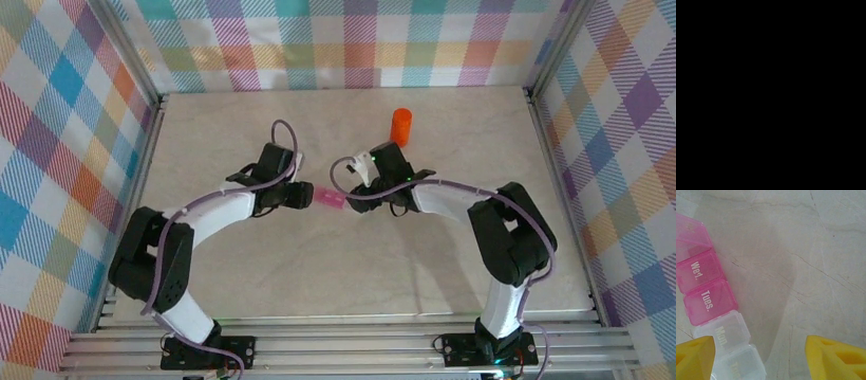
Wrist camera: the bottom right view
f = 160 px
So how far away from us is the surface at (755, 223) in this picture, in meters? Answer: 0.167
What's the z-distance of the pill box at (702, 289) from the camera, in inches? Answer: 4.9
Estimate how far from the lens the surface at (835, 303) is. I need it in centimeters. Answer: 15.0
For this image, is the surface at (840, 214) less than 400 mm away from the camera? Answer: yes
